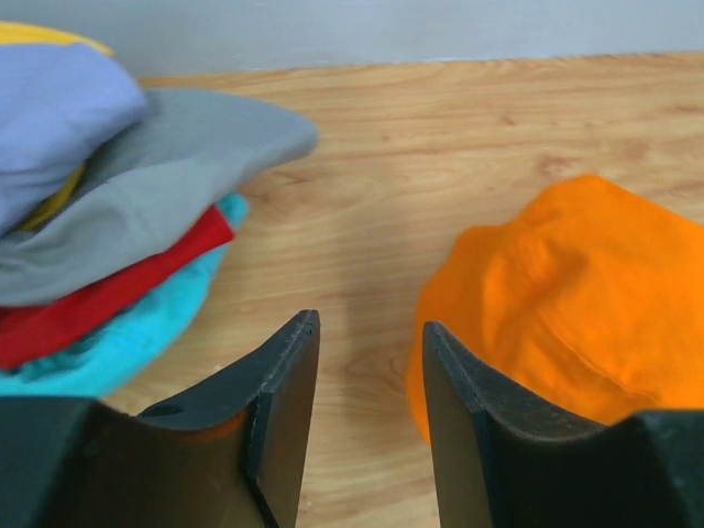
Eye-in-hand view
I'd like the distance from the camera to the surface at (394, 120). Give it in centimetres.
51.7cm.
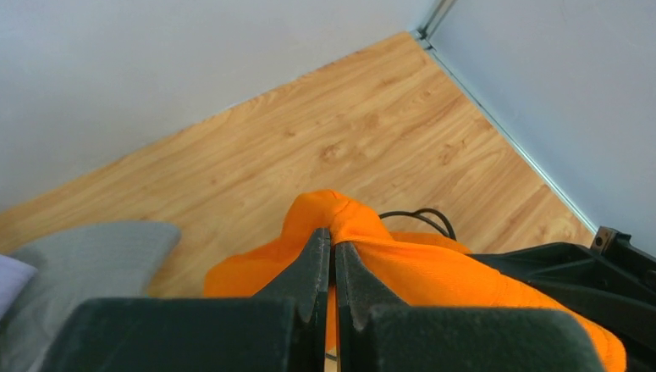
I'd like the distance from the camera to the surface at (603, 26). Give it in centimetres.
62.2cm.
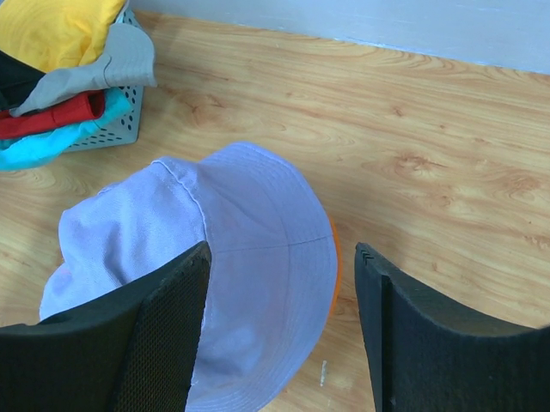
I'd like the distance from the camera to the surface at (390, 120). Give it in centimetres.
45.4cm.
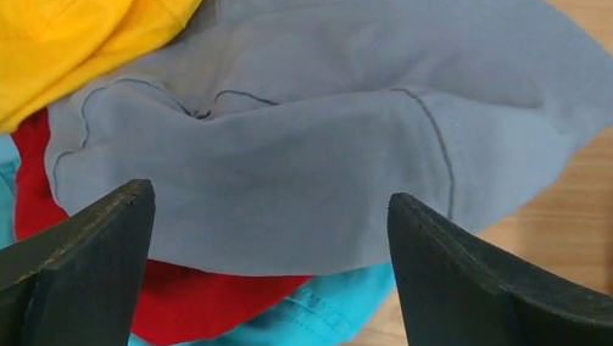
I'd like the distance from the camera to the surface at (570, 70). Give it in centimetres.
21.6cm.
